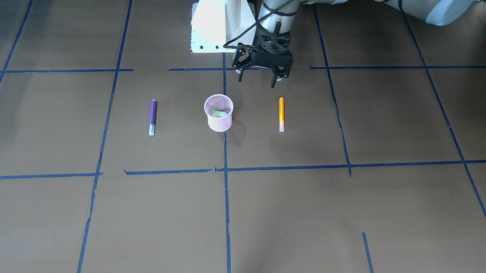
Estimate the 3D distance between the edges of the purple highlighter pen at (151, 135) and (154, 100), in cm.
13.2
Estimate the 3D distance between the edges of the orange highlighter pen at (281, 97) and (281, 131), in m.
0.131
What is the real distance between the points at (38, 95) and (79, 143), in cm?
25.8
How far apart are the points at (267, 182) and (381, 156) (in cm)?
40.2
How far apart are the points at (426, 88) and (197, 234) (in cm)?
98.5
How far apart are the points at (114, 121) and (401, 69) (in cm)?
108.7
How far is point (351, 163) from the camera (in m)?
0.859
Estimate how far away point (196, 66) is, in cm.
99.4
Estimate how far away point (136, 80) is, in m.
0.957
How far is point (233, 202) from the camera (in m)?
0.791
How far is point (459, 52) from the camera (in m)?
1.082
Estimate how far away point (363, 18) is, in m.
1.138
